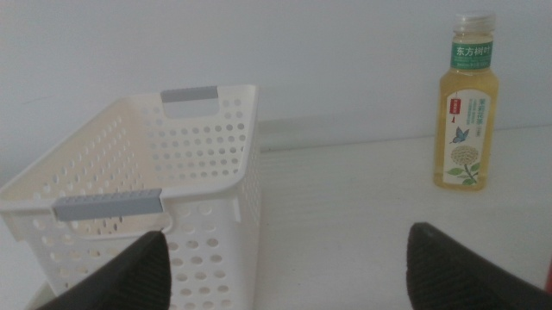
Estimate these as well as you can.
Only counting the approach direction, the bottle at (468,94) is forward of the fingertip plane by 30.9 centimetres.
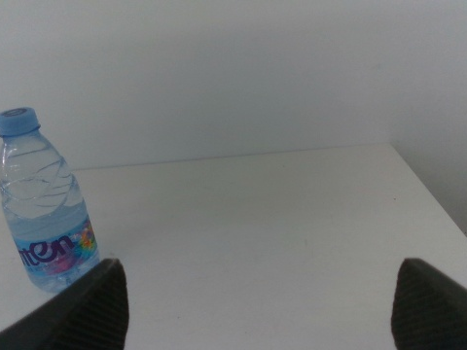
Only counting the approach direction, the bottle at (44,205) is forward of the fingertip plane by 23.3 centimetres.
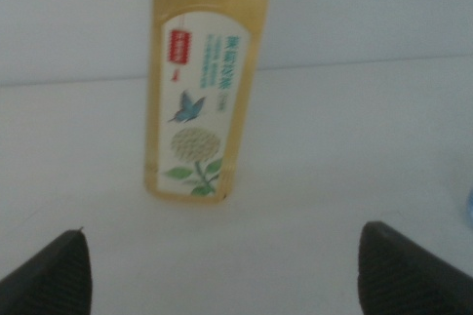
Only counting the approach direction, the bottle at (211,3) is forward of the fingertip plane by 12.0 centimetres.
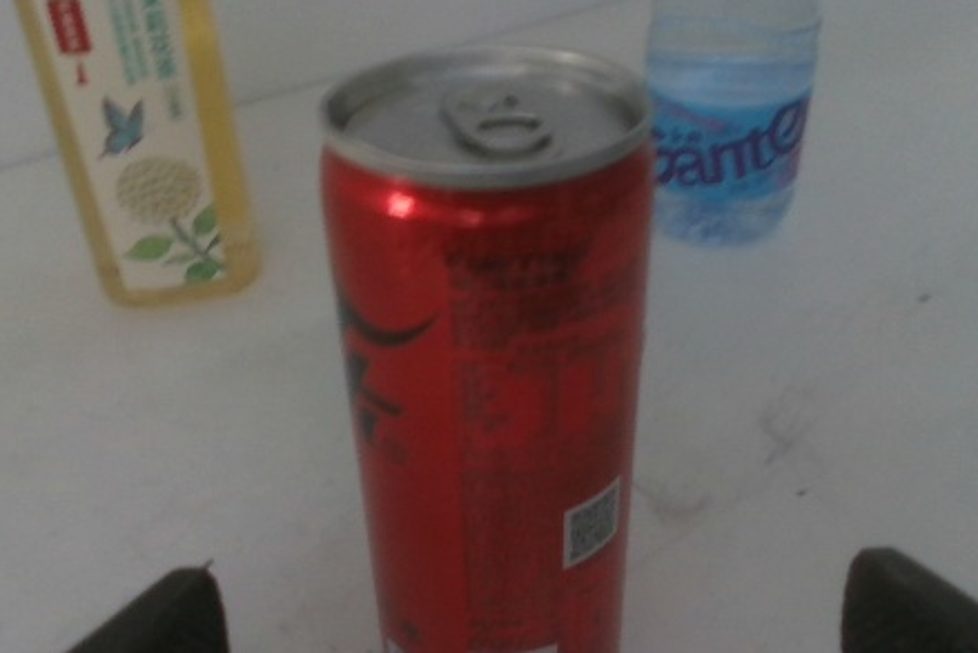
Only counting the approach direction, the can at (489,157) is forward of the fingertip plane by 5.7 centimetres.
